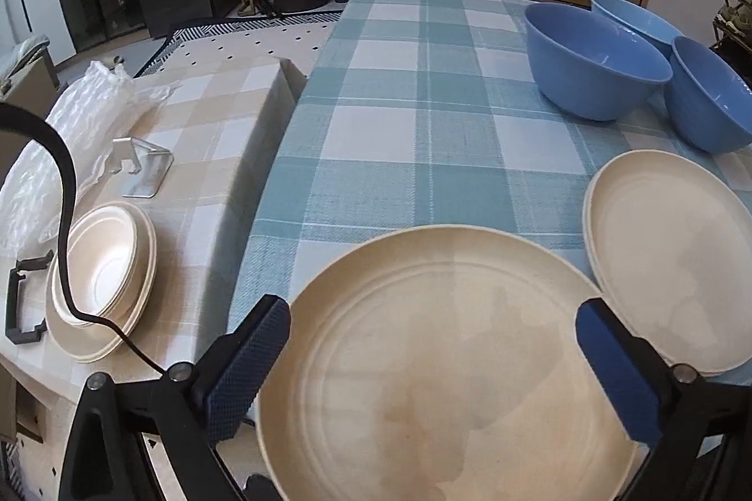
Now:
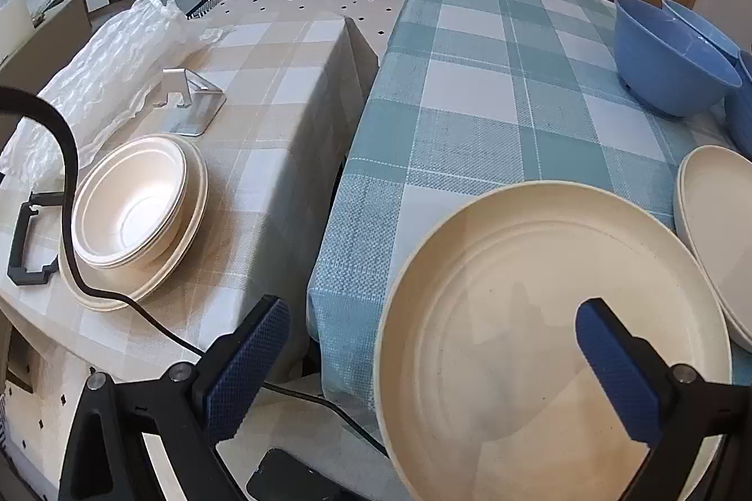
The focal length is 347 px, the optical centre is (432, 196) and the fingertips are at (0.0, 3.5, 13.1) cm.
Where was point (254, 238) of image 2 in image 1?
[202, 290]
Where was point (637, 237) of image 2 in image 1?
[527, 267]
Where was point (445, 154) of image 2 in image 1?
[337, 205]
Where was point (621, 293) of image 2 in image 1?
[508, 326]
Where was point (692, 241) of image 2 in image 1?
[598, 259]
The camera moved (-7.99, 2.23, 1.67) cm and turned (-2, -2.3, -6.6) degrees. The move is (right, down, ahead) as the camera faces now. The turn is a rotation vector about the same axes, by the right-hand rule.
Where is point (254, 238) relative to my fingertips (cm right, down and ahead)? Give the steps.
Same point in image 1: (202, 290)
Lens distortion: too large to triangulate
Estimated depth ≈ 32.2 cm
Right of the camera ≈ -18.4 cm
Down from the camera ≈ 4.4 cm
Offset = (right, down, depth) - fingertips = (-18.4, 4.4, 32.2) - (0.0, 3.5, 13.1) = (-18.4, 0.9, 19.1) cm
Is that point where the fingertips would close? no
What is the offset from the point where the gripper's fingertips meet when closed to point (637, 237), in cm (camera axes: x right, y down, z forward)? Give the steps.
Same point in image 1: (527, 267)
Lens distortion: too large to triangulate
Estimated depth ≈ 22.6 cm
Right of the camera ≈ 15.4 cm
Down from the camera ≈ 3.1 cm
Offset = (right, down, depth) - fingertips = (15.4, 3.1, 22.6) - (0.0, 3.5, 13.1) = (15.4, -0.4, 9.5) cm
Is that point where the fingertips would close? no
